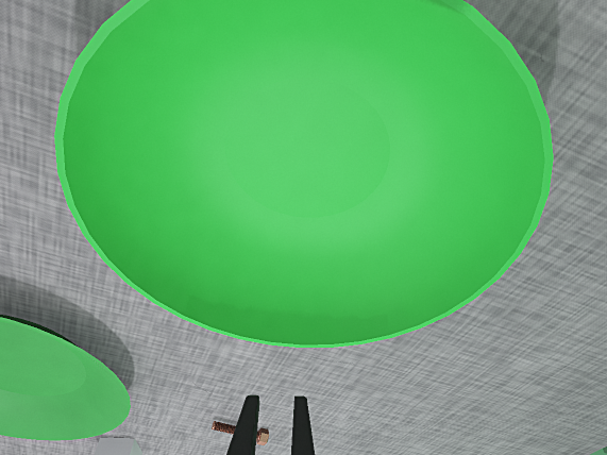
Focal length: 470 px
How far does pixel <590, 20> lie from the point of view of this shot?
A: 11.9 cm
B: 43.6 cm
C: 28.3 cm
D: 18.3 cm
Answer: D
Taking depth into account, what's the distance between the plate @ <41, 384> and the bowl @ <304, 151>?
A: 32.0 cm
B: 53.0 cm
Answer: A
From the camera's viewpoint, is the plate @ <41, 384> closer in than the bowl @ <304, 151>?
A: No
B: Yes
Answer: A
What is the distance between the bolt @ <230, 428> and pixel <563, 175>, measured point to point?
A: 12.5 cm
B: 20.8 cm
C: 58.4 cm
D: 34.9 cm
Answer: D
Based on this photo, what's the distance between pixel <410, 208> and pixel <97, 393>?
A: 12.0 cm
B: 19.1 cm
C: 30.6 cm
D: 48.8 cm
Answer: C
From the camera, how far is the bolt @ <230, 428>?
A: 30.5 cm
B: 21.7 cm
C: 42.9 cm
D: 15.4 cm
Answer: C
